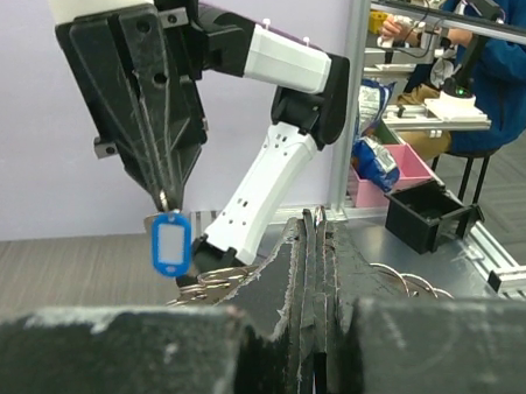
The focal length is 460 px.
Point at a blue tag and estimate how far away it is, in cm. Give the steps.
Pixel: (172, 229)
Opposite edges: (170, 212), (170, 276)
Size in pixels = 276 - 212 = 64 px
Physical size ≈ 3.6 cm
Depth = focal length × physical size / size in pixels = 460 × 3.6 / 64 = 25.9 cm
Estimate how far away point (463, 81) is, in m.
1.402
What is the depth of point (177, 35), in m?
0.301
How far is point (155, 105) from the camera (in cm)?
27.0
